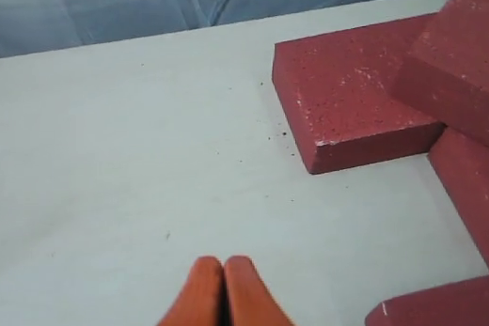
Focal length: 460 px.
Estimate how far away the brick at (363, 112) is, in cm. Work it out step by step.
True size: about 12.4 cm
Opposite edges: (347, 30), (373, 161)
Apparent size = sqrt((373 - 347)^2 + (161 - 30)^2) = 134 px
Distance from the camera = focal length * true size / apparent size = 460 * 12.4 / 134 = 42.6 cm
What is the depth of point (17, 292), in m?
0.36
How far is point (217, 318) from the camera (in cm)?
8.9
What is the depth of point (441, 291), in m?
0.31
